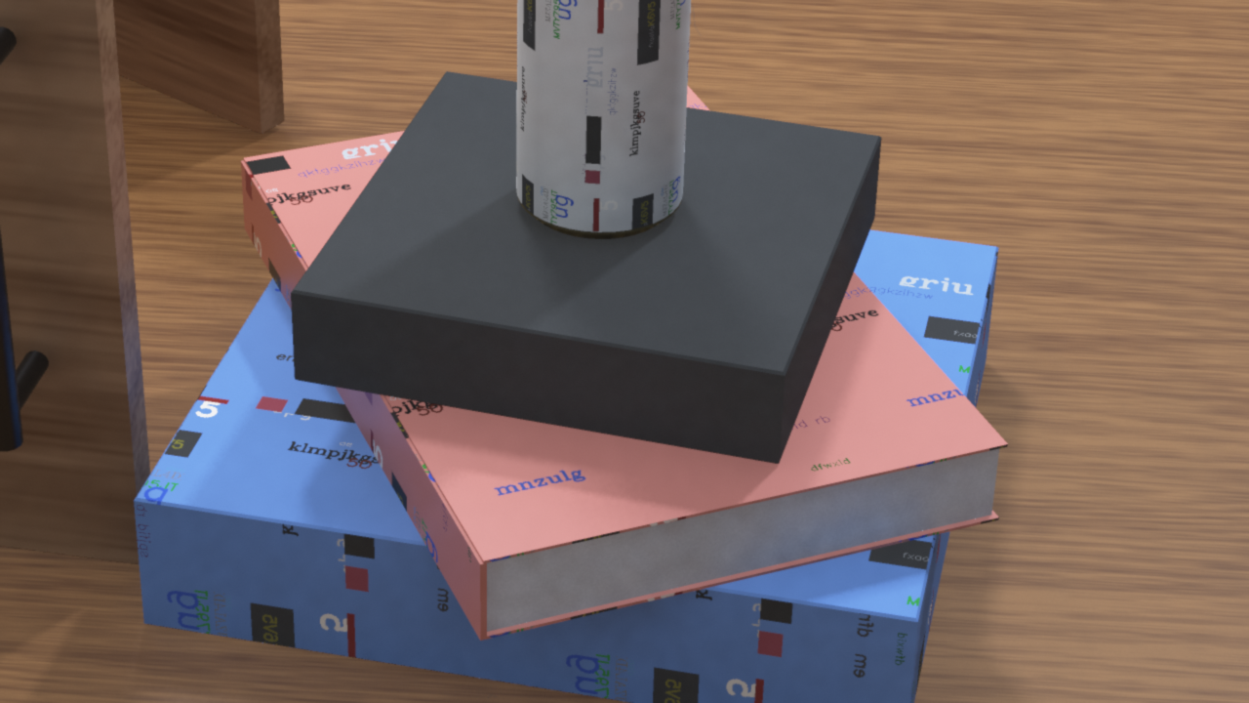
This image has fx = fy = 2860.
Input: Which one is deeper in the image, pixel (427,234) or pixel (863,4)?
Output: pixel (863,4)
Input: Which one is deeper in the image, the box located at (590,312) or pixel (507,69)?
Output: pixel (507,69)
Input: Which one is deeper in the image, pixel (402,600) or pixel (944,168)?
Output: pixel (944,168)
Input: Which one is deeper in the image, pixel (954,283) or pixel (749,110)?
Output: pixel (749,110)
